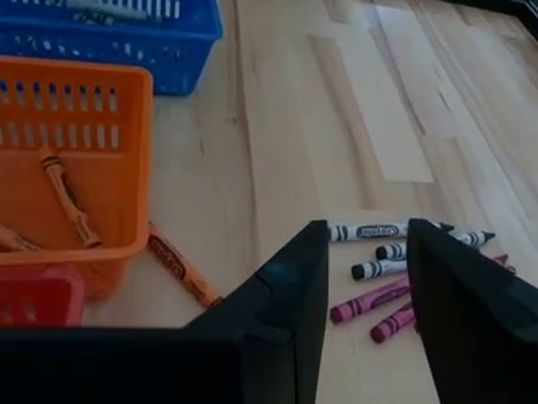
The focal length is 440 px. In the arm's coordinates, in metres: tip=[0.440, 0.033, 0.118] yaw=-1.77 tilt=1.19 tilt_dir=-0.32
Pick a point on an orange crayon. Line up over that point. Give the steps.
Orange crayon: at (181, 269)
Where the gripper would land: (268, 403)
Gap right in the image ≈ -0.050 m
Gap up in the image ≈ 0.054 m
Image right, in the arm's axes = (cos(yaw), sin(yaw)) = (cos(-1.77), sin(-1.77)) = (-0.198, -0.980)
Image up, in the arm's axes = (-sin(yaw), cos(yaw)) = (0.980, -0.198)
Move = gap right · image right + gap up · image up = -0.050 · (-0.198, -0.980) + 0.054 · (0.980, -0.198) = (0.063, 0.038) m
New position = tip + move = (0.440, 0.033) + (0.063, 0.038) = (0.503, 0.071) m
Distance to move = √(0.063² + 0.038²) = 0.074 m
Lined up to begin with (within 0.02 m)? 0.074 ≥ 0.02, so no
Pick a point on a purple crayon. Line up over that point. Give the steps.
Purple crayon: at (402, 318)
Where the gripper would land: (268, 403)
Gap right in the image ≈ 0.066 m
Gap up in the image ≈ 0.046 m
Image right, in the arm's axes = (cos(yaw), sin(yaw)) = (cos(-1.77), sin(-1.77)) = (-0.198, -0.980)
Image up, in the arm's axes = (-sin(yaw), cos(yaw)) = (0.980, -0.198)
Move = gap right · image right + gap up · image up = 0.066 · (-0.198, -0.980) + 0.046 · (0.980, -0.198) = (0.032, -0.074) m
New position = tip + move = (0.440, 0.033) + (0.032, -0.074) = (0.472, -0.041) m
Distance to move = √(0.032² + (-0.074)²) = 0.081 m
Lined up to begin with (within 0.02 m)? 0.081 ≥ 0.02, so no
